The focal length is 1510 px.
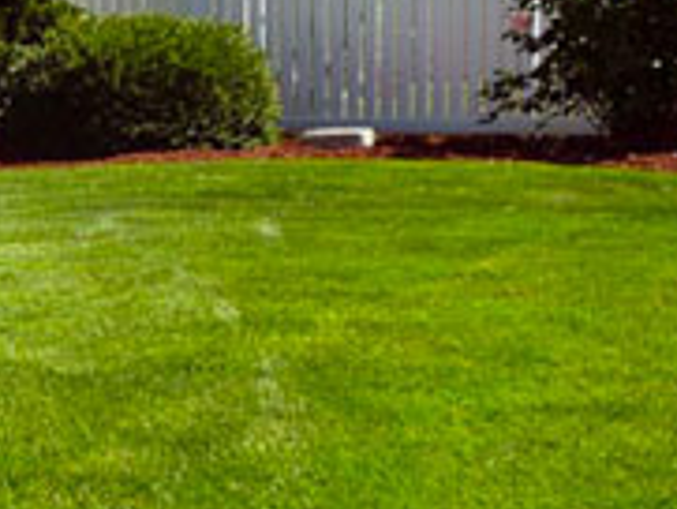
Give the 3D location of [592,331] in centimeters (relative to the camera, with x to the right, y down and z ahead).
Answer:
(64, 19, 399)

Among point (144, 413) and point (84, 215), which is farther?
point (84, 215)

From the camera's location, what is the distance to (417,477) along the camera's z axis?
2.87 m

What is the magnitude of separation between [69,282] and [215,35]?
4390mm

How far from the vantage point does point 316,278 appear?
4605 millimetres

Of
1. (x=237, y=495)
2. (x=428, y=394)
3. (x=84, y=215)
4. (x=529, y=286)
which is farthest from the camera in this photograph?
(x=84, y=215)

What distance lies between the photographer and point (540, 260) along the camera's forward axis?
194 inches

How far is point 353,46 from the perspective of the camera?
33.0ft

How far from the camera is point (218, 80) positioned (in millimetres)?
8511

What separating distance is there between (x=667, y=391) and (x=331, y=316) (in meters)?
0.98

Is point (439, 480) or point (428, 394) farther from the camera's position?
point (428, 394)

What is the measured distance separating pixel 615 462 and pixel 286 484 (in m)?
0.65

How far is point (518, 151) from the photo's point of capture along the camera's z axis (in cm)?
857

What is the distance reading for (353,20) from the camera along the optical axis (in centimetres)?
1003

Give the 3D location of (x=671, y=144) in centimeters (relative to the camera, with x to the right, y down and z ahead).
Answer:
(175, -59, 834)

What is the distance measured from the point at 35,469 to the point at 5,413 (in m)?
0.35

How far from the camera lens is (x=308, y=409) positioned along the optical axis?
325 cm

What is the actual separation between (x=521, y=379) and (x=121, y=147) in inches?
206

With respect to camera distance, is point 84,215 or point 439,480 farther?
point 84,215

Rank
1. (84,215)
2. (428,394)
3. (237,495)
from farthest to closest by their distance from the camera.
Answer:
1. (84,215)
2. (428,394)
3. (237,495)

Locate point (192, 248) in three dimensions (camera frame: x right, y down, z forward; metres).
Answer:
(-0.49, -0.02, 5.07)

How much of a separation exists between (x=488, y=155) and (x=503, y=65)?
1.45m

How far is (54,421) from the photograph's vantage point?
315 cm
